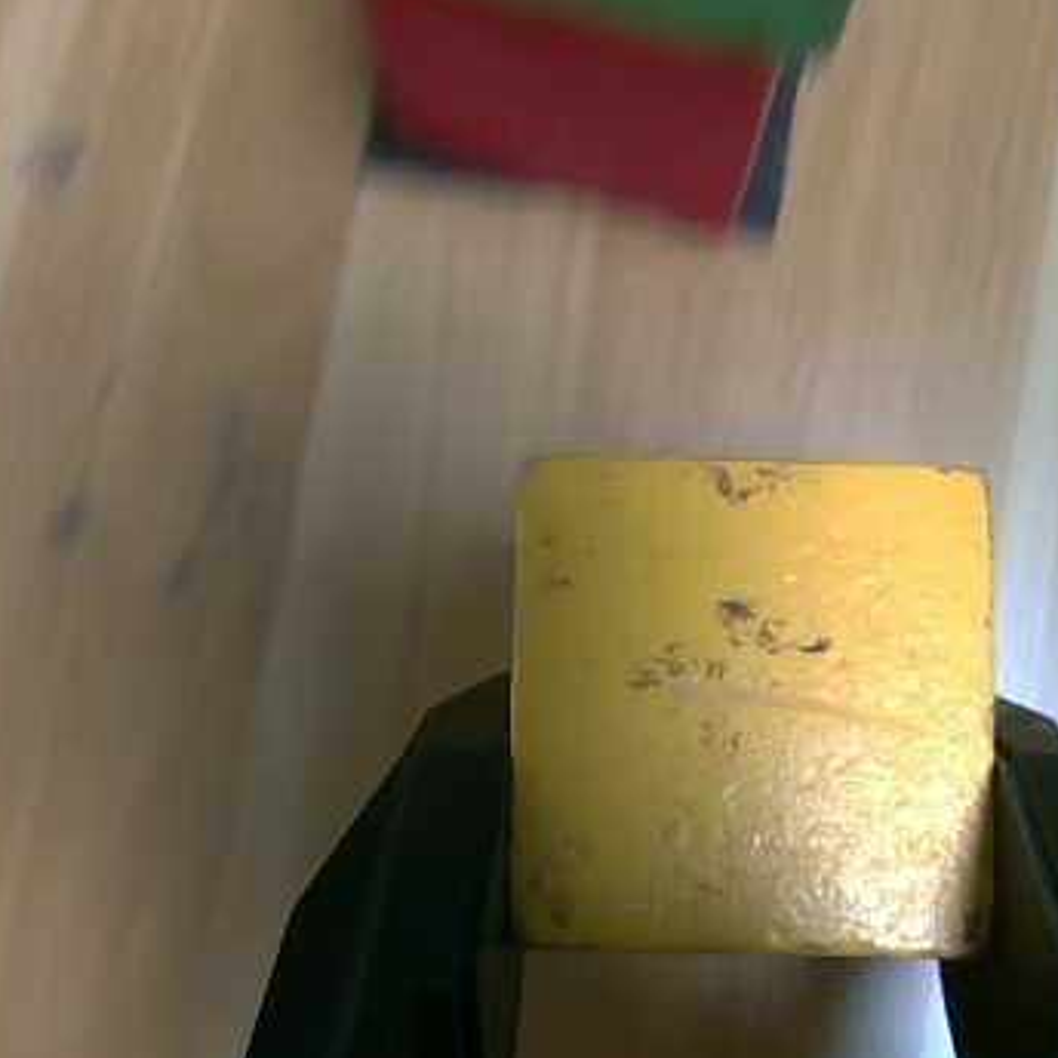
**Taking the yellow block at (x=755, y=665) as the fixed target, in which direction, right or left, must the plain red matte cube at (x=576, y=103) travel within the frame?**
Right

**With respect to the image's vertical axis, is the yellow block at (x=755, y=665) displaced down or up from the plain red matte cube at (x=576, y=103)?**
Down

**Given a 0.7 in finger opening, is the yellow block at (x=755, y=665) too wide?**
Yes

